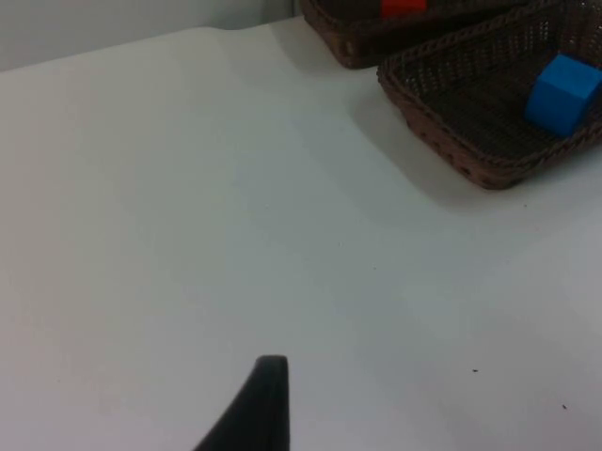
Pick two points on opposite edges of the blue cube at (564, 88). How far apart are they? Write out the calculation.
True size ≈ 7.0 cm
Edge pixels: (544, 127), (580, 61)
Size in the image = √((580 - 544)² + (127 - 61)²) = 75 px
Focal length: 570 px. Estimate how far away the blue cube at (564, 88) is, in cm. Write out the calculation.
Depth = focal length · true size / size in the image = 570 · 7.0 / 75 = 53.2 cm
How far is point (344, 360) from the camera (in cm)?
43.4
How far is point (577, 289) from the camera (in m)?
0.473
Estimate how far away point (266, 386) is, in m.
0.099
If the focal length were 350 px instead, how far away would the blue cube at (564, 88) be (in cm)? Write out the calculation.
Depth = focal length · true size / size in the image = 350 · 7.0 / 75 = 32.7 cm
